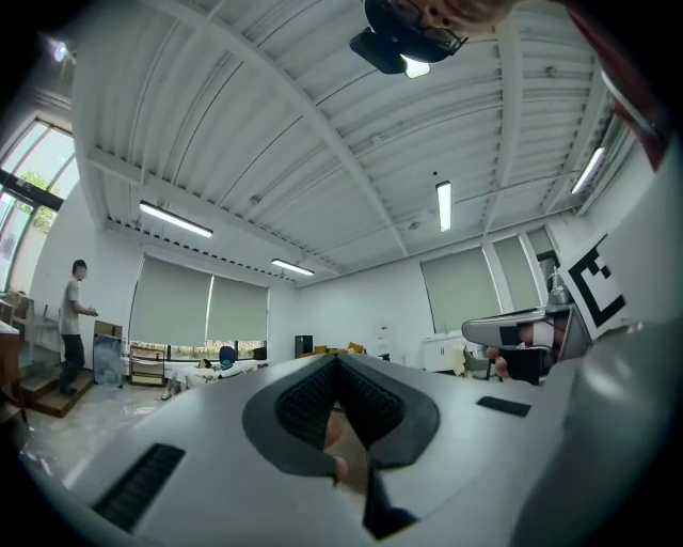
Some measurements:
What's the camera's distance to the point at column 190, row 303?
Looks like 2.86 metres.

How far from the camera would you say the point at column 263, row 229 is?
Maybe 2.57 metres.

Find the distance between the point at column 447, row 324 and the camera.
About 3.02 metres.

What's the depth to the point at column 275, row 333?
It's 4.42 metres away.

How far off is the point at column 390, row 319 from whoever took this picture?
3.66 metres or so.

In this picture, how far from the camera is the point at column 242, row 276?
4.00 metres, roughly.

